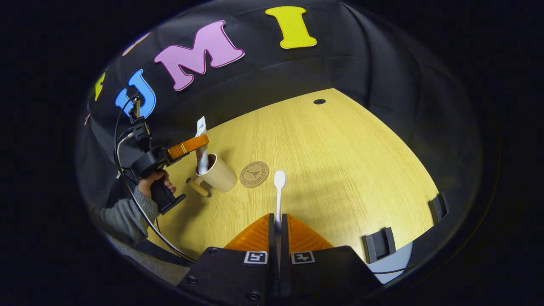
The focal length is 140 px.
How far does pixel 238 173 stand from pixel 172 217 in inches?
13.85

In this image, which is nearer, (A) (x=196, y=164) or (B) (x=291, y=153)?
(B) (x=291, y=153)

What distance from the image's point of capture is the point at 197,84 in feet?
1.547

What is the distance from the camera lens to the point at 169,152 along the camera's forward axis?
21.0 centimetres

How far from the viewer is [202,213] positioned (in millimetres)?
332

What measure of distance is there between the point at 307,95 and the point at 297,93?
0.056m

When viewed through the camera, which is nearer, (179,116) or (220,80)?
(220,80)

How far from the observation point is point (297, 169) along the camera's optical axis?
12.94 inches

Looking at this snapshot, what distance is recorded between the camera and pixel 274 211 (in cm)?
27.0

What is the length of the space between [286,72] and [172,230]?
877mm

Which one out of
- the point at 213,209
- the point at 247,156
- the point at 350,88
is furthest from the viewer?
the point at 350,88

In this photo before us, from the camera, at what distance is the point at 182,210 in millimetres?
375

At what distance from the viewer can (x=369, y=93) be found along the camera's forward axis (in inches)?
18.55

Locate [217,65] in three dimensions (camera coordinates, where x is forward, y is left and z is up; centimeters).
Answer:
(41.9, 23.6, 44.5)

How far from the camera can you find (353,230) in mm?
179

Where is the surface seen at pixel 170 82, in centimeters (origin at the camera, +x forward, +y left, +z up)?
(40.1, 47.7, 39.3)

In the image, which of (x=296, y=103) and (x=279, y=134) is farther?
(x=296, y=103)

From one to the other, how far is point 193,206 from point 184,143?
0.267 m

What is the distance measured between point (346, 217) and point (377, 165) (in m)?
0.150

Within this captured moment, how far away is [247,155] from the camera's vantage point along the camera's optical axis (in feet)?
1.478

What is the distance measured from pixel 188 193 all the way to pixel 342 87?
2.942ft

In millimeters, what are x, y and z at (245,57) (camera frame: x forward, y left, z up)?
(420, 117, 477)

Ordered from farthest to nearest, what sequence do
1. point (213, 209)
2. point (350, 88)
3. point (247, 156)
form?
point (350, 88) > point (247, 156) > point (213, 209)
